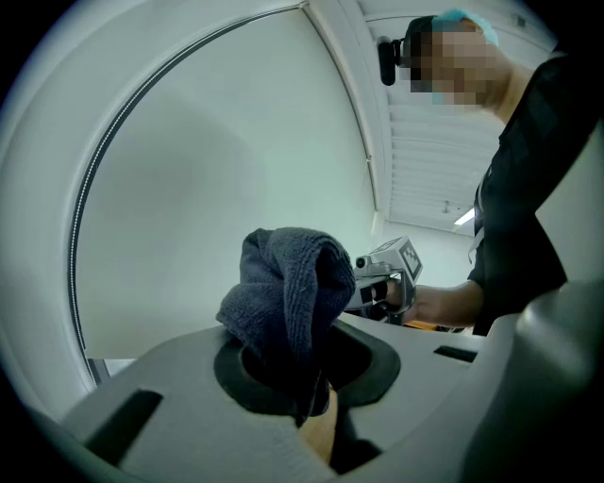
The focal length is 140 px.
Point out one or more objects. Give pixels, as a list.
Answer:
- cloth (288, 283)

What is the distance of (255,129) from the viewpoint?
396 mm

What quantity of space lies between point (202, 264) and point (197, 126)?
1.193 ft

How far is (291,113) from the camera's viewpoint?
0.507 metres

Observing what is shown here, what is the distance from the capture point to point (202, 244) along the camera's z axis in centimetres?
33.4

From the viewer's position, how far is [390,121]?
4.223ft

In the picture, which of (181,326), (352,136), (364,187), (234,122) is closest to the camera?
(181,326)

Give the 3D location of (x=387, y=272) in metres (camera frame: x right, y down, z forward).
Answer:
(0.119, 0.046, 0.177)

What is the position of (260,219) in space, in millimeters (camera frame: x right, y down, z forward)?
(-145, -68, 485)

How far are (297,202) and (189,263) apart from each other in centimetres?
49.5

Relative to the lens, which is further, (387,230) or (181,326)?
(387,230)

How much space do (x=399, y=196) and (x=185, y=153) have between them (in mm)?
3664

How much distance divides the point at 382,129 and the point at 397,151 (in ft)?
2.065

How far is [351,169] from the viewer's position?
1.248 m

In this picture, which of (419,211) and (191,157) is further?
(419,211)

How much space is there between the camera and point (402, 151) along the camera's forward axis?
1.706m

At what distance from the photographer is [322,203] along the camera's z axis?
0.857 m

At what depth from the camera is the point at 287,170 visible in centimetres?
55.9
